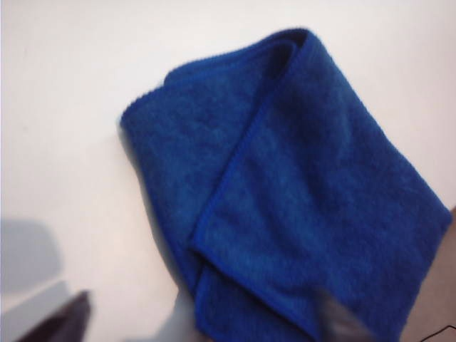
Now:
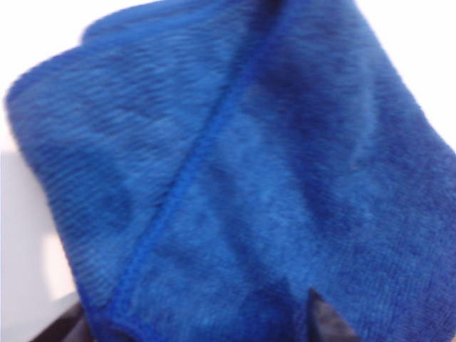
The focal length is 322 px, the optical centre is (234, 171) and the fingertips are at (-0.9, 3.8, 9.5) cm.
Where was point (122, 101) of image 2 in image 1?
[196, 116]
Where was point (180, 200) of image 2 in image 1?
[229, 180]
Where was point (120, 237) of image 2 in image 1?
[194, 201]
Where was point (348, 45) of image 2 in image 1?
[330, 85]
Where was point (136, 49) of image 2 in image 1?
[202, 86]
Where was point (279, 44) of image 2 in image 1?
[288, 84]
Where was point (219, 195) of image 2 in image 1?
[252, 179]
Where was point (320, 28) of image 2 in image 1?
[313, 75]
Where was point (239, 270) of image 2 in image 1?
[267, 230]
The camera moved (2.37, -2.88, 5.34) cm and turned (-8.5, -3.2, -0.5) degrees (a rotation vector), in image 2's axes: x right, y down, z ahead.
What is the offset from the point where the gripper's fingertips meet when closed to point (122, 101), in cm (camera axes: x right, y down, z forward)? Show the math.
Same point in image 1: (196, 116)
Lens distortion: small
Without the rotation = (196, 116) rotated by (8.5, 3.2, 0.5) degrees = (214, 65)
Shift in x = 214 - 122 = 92 px
Pixels from centre = 214 - 234 = -20 px
Depth = (focal length · move right - pixels from centre · move ahead) / shift = (322 · 2.37 - (-20) · 5.34) / 92 = (763.14 - (-106.8)) / 92 = 869.94 / 92 = 9.5 cm
Right of the camera = (x - centre x) · depth / focal length = (122 - 234) · 9.5 / 322 = -3.3 cm
Down from the camera = (y - centre y) · depth / focal length = (101 - 171) · 9.5 / 322 = -2.1 cm
Offset = (right, down, depth) - fingertips = (-3.3, -2.1, 9.5) - (-0.9, 3.8, 9.5) = (-2.4, -5.9, 0.0) cm
Is that point where the fingertips would close? no
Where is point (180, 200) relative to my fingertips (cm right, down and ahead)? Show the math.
Same point in image 1: (229, 180)
Lens distortion: small
Without the rotation = (229, 180) rotated by (8.5, 3.2, 0.5) degrees = (247, 132)
Shift in y = 132 - 200 = -68 px
Pixels from centre = 132 - 171 = -39 px
Depth = (focal length · move down - pixels from centre · move ahead) / shift = (322 · (-2.88) - (-39) · 5.34) / (-68) = (-927.36 - (-208.26)) / (-68) = -719.1 / (-68) = 10.6 cm
Right of the camera = (x - centre x) · depth / focal length = (180 - 234) · 10.6 / 322 = -1.8 cm
Down from the camera = (y - centre y) · depth / focal length = (200 - 171) · 10.6 / 322 = 1.0 cm
Offset = (right, down, depth) - fingertips = (-1.8, 1.0, 10.6) - (-0.9, 3.8, 9.5) = (-0.9, -2.8, 1.1) cm
Is that point where the fingertips would close? no
